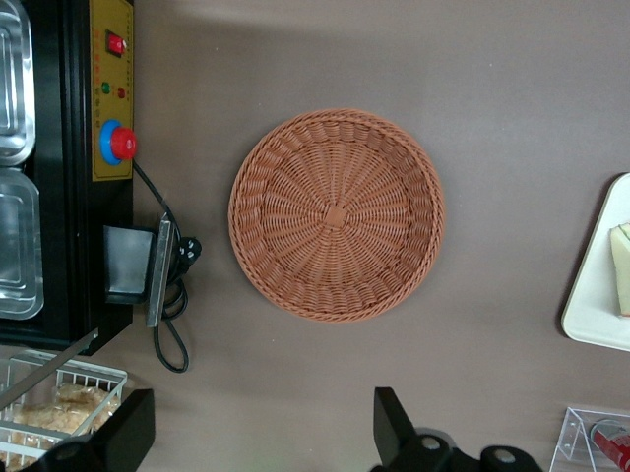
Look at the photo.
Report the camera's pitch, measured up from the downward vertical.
around 11 deg
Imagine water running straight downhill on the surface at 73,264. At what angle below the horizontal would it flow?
around 57 deg
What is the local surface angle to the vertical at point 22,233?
around 80 deg
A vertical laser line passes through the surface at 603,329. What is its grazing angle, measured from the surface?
around 89 deg
